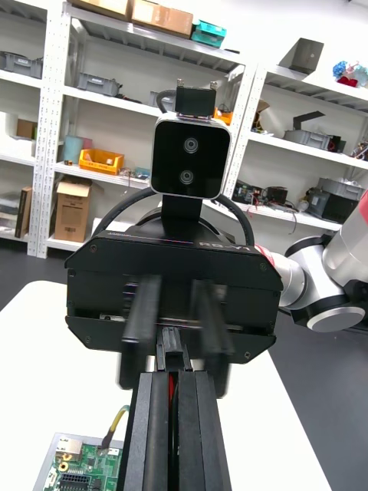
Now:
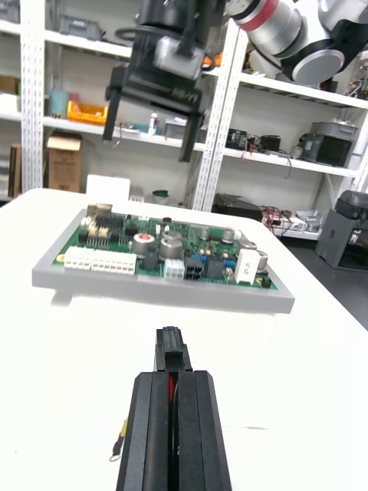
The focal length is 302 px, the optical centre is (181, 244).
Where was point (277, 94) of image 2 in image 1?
[284, 150]
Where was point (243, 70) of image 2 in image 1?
[252, 129]
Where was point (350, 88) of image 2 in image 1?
[358, 149]
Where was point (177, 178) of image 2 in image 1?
hidden
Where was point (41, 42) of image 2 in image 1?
[59, 96]
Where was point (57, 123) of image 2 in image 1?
[68, 169]
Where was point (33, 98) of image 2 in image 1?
[47, 146]
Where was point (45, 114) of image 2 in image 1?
[58, 160]
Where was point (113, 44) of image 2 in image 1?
[128, 100]
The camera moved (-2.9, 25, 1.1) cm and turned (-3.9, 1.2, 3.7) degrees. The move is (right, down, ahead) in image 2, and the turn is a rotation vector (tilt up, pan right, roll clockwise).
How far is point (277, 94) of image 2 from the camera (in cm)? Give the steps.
Match in image 1: (284, 150)
Lens distortion: small
With the camera's turn undone = (284, 150) rotated by (3.9, -1.2, -3.7) degrees = (272, 121)
Disparity in y = 121 - 94 = 27 px
Pixels from centre = 121 - 244 = -123 px
Depth = (focal length * move down - pixels from centre * move ahead) / disparity = (302 * 25 - (-123) * 1.1) / 27 = (7550 - (-135.3)) / 27 = 7685.3 / 27 = 284.6 cm
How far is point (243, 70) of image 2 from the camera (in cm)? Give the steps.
Match in image 1: (252, 129)
Lens distortion: small
With the camera's turn undone = (252, 129) rotated by (3.9, -1.2, -3.7) degrees = (239, 101)
Disparity in y = 101 - 70 = 31 px
Pixels from centre = 101 - 244 = -143 px
Depth = (focal length * move down - pixels from centre * move ahead) / disparity = (302 * 25 - (-143) * 1.1) / 31 = (7550 - (-157.3)) / 31 = 7707.3 / 31 = 248.6 cm
